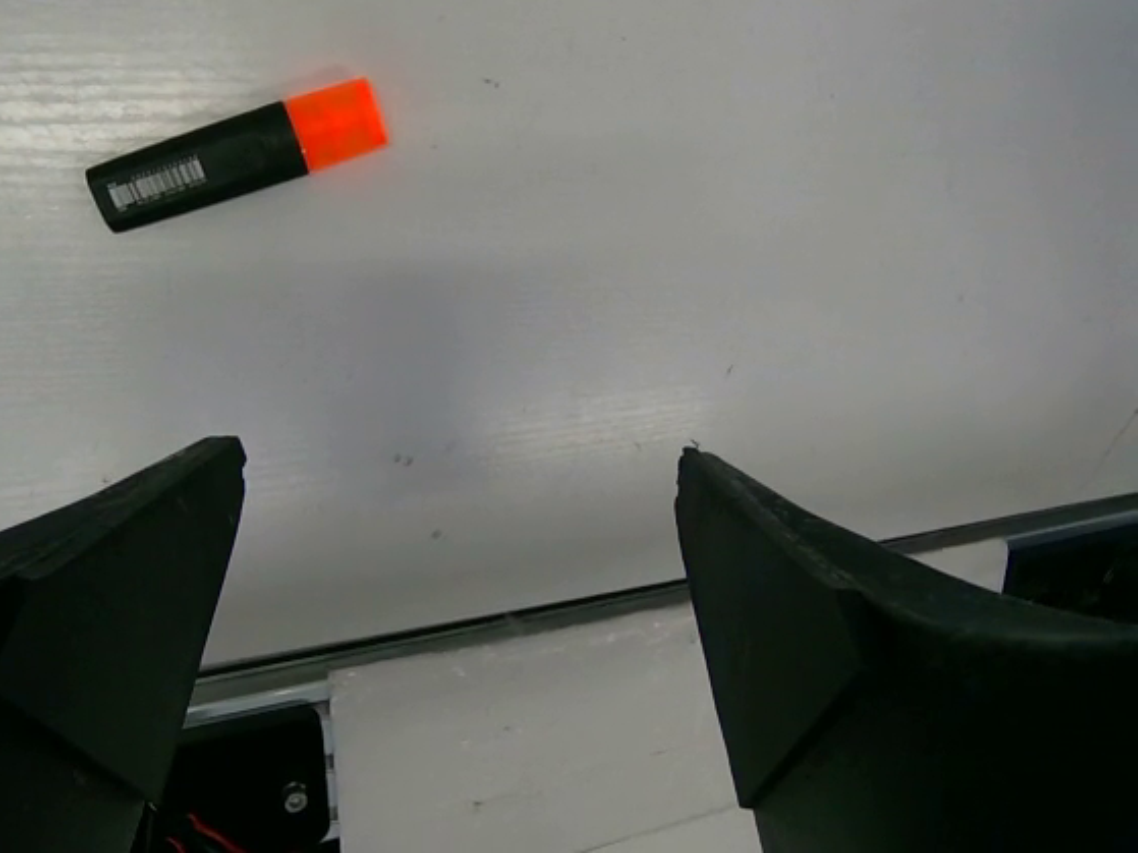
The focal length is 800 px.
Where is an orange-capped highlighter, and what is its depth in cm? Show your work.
Pixel: (312, 131)
Endpoints: (97, 199), (379, 111)
Apparent size = sqrt((379 - 97)^2 + (199 - 111)^2) = 295 px
Physical size ≈ 10.4 cm
Distance from the camera = focal length * physical size / apparent size = 800 * 10.4 / 295 = 28.2 cm
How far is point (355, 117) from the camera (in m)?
0.293
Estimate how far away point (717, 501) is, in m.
0.120
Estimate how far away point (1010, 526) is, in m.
0.480
